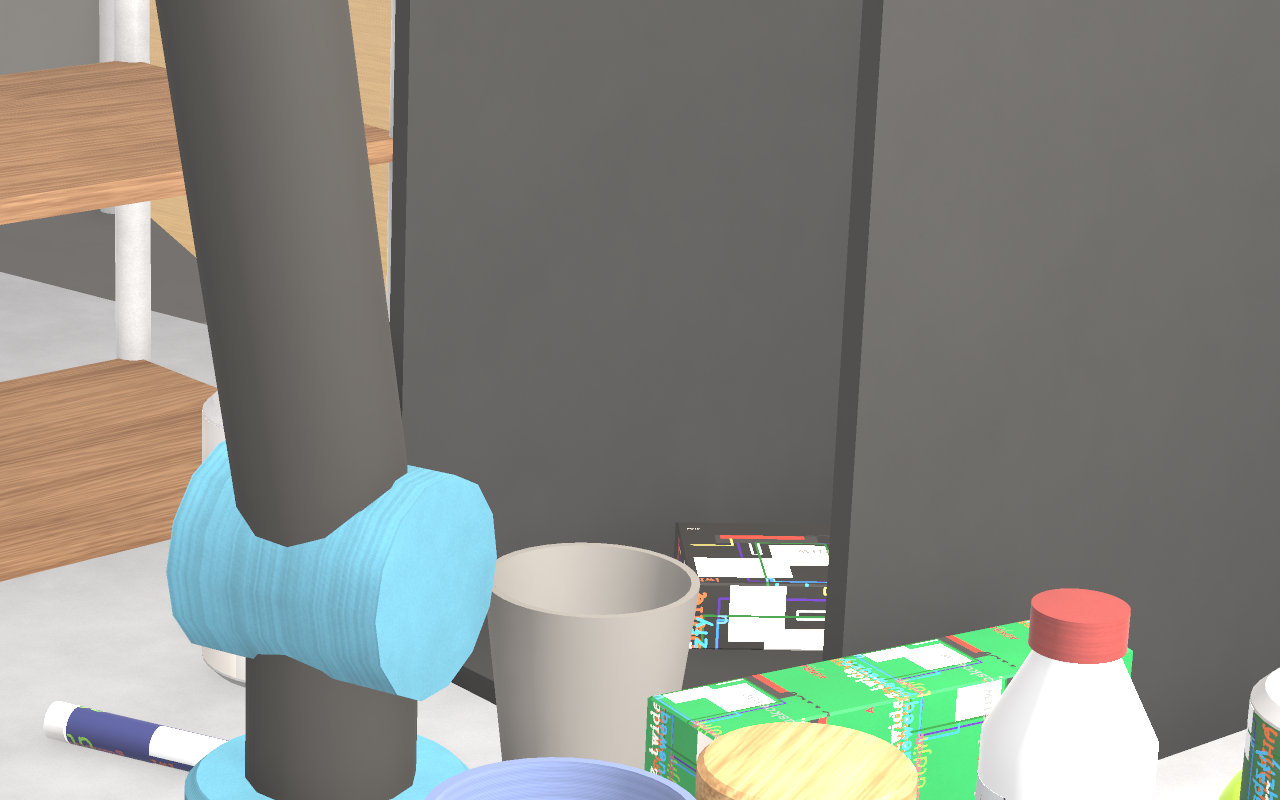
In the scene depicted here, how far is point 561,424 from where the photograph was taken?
1299mm

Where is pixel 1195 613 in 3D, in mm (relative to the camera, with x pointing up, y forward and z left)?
(-81, 1194, -210)

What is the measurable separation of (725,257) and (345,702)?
36.6 centimetres

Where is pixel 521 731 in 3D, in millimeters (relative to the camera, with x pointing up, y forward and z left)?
(-114, 1090, 41)

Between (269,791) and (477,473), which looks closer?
(269,791)

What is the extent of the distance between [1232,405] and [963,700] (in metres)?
0.208

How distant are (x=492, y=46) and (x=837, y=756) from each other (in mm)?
399

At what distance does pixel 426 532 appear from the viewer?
3.345 feet

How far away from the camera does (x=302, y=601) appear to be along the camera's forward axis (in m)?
1.013

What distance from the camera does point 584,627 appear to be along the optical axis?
3.488ft

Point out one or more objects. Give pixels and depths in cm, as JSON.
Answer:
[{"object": "marker", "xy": [127, 736], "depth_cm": 115.7}]

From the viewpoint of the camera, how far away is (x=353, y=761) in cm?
104.2

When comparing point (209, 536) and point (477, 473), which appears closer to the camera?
point (209, 536)

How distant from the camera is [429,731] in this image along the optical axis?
1.199 m

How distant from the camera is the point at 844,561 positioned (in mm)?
1060

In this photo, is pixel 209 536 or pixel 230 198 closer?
pixel 230 198

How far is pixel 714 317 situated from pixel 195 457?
0.912 ft

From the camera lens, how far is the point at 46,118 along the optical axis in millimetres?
1440
